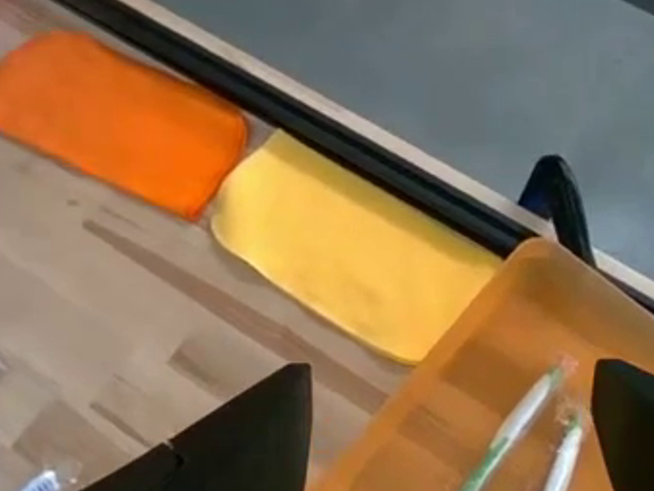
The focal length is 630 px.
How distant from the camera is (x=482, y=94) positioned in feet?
4.894

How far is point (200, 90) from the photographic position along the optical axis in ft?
1.628

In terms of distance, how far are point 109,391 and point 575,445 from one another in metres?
0.288

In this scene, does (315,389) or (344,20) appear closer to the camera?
(315,389)

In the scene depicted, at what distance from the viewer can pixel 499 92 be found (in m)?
1.491

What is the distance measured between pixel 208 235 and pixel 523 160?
3.639 feet

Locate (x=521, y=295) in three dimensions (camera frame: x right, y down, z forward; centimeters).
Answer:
(12.9, 3.3, 40.3)

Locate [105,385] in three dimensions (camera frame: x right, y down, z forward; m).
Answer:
(-0.136, 0.088, 0.406)

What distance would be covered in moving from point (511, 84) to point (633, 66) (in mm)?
315

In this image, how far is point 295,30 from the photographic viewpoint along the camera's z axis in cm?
161.9

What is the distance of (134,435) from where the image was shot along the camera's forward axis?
1.286ft

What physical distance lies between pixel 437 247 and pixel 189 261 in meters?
0.170

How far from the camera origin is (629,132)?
4.633 feet

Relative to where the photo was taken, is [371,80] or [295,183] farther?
[371,80]

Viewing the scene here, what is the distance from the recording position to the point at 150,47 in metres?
0.510

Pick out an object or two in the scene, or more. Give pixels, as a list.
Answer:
- orange tray (623, 346)

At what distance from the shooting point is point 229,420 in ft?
0.268

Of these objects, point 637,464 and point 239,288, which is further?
point 239,288
